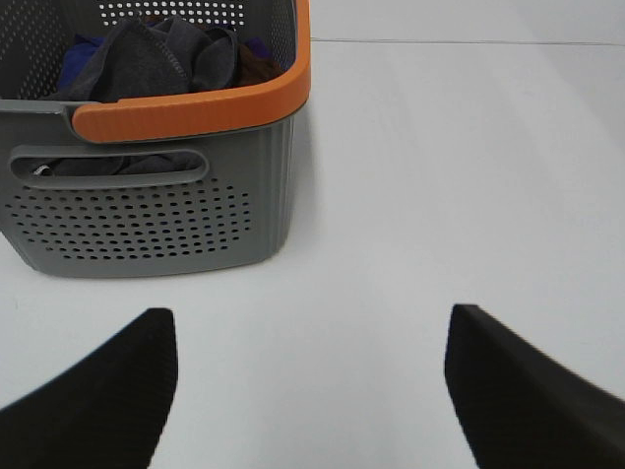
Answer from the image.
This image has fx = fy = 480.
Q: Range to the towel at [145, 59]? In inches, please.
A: 16.4 inches
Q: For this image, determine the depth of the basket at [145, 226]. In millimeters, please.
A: 364 millimeters
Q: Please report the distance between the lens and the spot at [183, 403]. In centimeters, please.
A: 36.3 centimeters
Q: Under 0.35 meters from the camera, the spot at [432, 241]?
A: nope
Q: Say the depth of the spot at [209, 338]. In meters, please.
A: 0.396 meters
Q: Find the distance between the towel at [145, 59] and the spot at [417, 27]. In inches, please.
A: 18.7 inches
